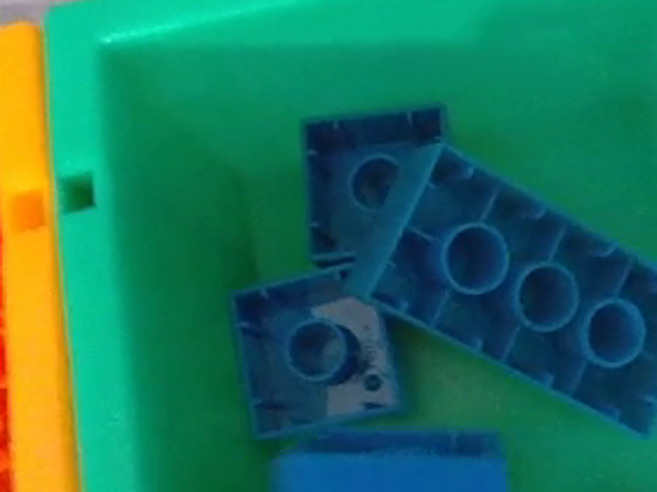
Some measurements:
If the blue lego at (467, 260) is the target, which direction of camera turn would correct the aim, right or left?
=> right
If a wiper moved leftward across the whole photo, which would it pass later, the blue brick at (316, 349) or the blue lego at (467, 260)?
=> the blue brick
